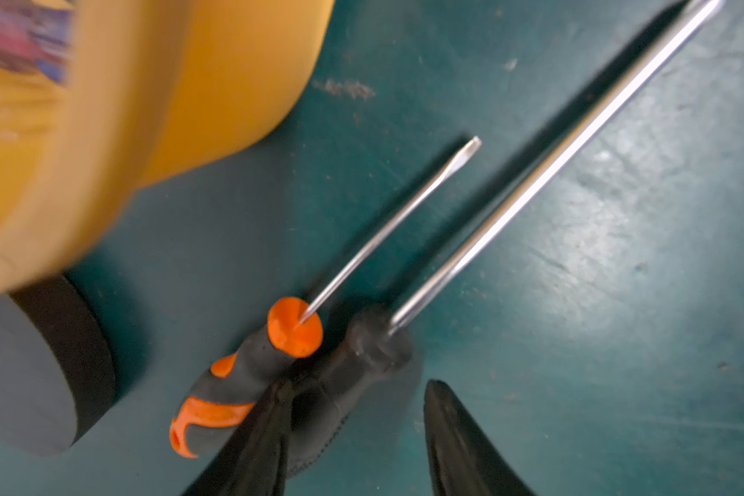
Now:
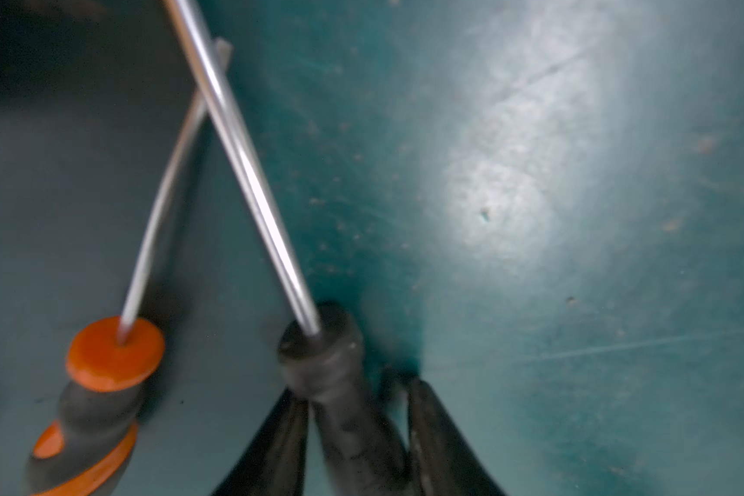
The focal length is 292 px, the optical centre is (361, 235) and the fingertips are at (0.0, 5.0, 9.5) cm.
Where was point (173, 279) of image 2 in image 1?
[352, 295]
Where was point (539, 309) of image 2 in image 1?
[685, 368]
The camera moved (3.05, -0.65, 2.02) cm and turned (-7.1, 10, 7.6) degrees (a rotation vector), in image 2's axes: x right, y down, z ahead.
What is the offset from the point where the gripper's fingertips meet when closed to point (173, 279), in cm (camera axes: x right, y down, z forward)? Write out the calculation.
Same point in image 1: (352, 295)
Lens distortion: small
Without the rotation = (352, 295) rotated by (7.1, -10, -7.6) degrees = (307, 263)
Shift in x = 307 − 173 = 134 px
Pixels from centre = 307 − 361 = -54 px
Depth = (focal length × move right − pixels from centre × move ahead) ÷ shift = (292 × 3.05 − (-54) × 2.02) ÷ 134 = (890.6 − (-109.08)) ÷ 134 = 999.68 ÷ 134 = 7.5 cm
Right of the camera = (x − centre x) × depth ÷ focal length = (173 − 361) × 7.5 ÷ 292 = -4.8 cm
Down from the camera = (y − centre y) × depth ÷ focal length = (279 − 235) × 7.5 ÷ 292 = 1.1 cm
Offset = (right, down, depth) − fingertips = (-4.8, 1.1, 7.5) − (0.0, 5.0, 9.5) = (-4.8, -3.9, -2.0) cm
Would closing now pinch that exact spot? no
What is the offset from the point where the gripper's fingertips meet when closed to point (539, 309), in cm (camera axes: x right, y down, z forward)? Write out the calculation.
Same point in image 1: (685, 368)
Lens distortion: small
Without the rotation = (685, 368) rotated by (7.1, -10, -7.6) degrees = (590, 278)
Shift in x = 590 − 539 = 51 px
Pixels from centre = 590 − 361 = 229 px
Depth = (focal length × move right − pixels from centre × move ahead) ÷ shift = (292 × 3.05 − 229 × 2.02) ÷ 51 = (890.6 − 462.58) ÷ 51 = 428.02 ÷ 51 = 8.4 cm
Right of the camera = (x − centre x) × depth ÷ focal length = (539 − 361) × 8.4 ÷ 292 = 5.1 cm
Down from the camera = (y − centre y) × depth ÷ focal length = (309 − 235) × 8.4 ÷ 292 = 2.1 cm
Offset = (right, down, depth) − fingertips = (5.1, 2.1, 8.4) − (0.0, 5.0, 9.5) = (5.1, -2.9, -1.1) cm
Would closing now pinch that exact spot? no
